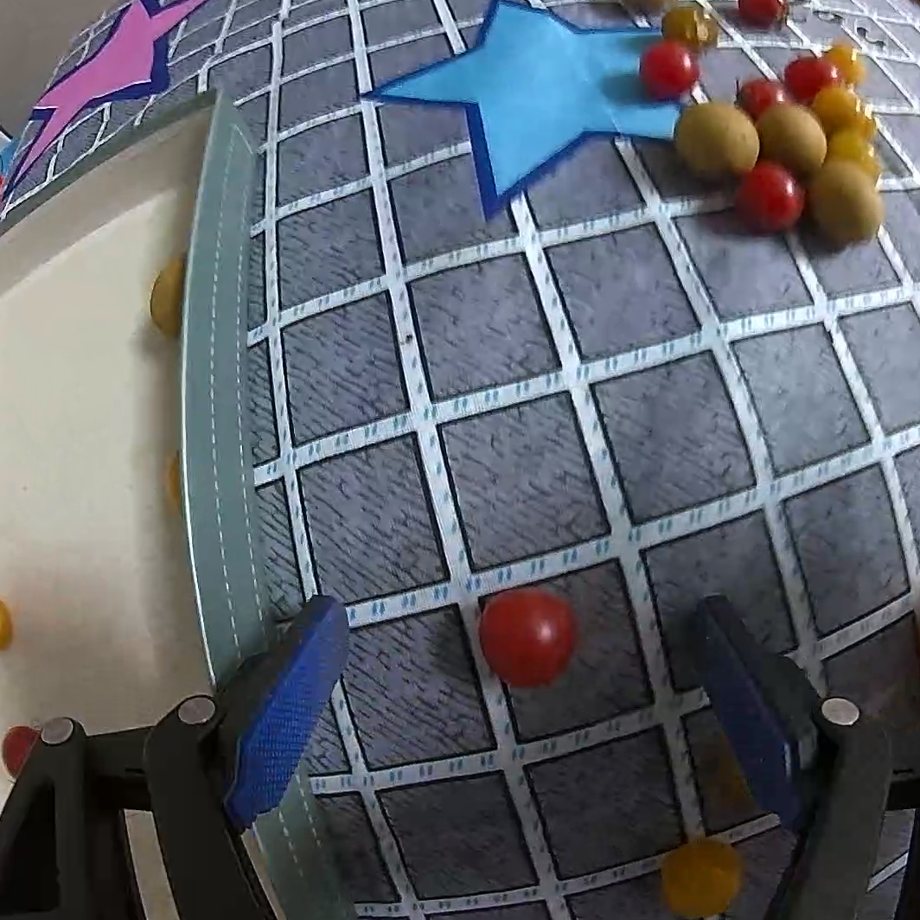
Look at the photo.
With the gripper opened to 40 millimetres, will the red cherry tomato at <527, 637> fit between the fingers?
Yes
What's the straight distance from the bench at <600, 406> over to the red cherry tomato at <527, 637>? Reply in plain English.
About 59 millimetres apart.
